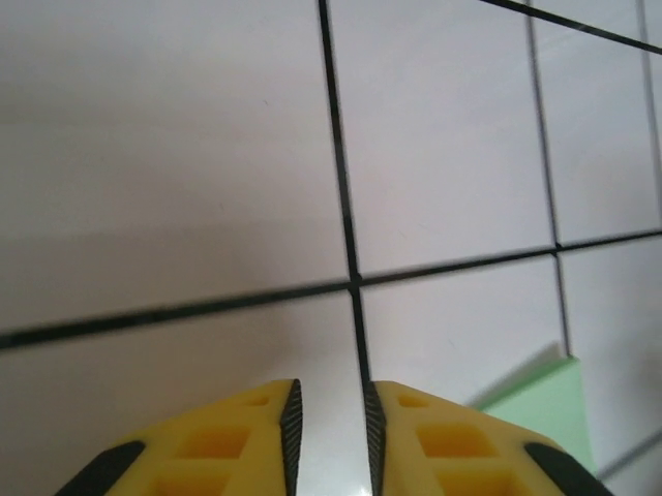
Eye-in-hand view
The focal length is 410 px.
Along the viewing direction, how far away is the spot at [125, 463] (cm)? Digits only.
5.9
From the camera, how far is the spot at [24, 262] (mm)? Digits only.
81
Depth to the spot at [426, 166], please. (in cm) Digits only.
13.5
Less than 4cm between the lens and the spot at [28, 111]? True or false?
false
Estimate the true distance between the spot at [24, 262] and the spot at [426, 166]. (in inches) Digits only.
4.4
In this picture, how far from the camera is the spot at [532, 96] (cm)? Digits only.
16.6
